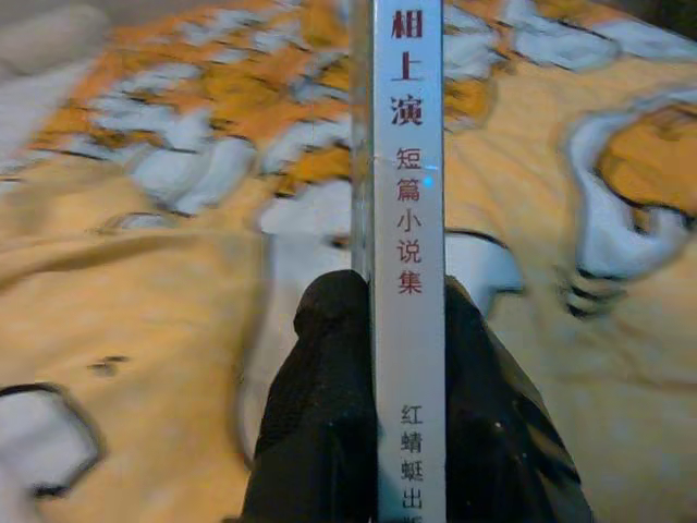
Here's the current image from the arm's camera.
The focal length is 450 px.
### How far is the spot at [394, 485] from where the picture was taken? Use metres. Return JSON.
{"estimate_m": 0.061}

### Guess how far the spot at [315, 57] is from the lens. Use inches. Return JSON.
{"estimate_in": 27.4}

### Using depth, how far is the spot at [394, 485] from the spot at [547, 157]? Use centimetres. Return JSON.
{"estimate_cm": 37.9}

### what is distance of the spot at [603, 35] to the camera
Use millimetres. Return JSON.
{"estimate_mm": 531}

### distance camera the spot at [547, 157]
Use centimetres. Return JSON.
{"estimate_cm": 38.0}

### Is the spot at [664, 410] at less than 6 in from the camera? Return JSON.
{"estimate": false}

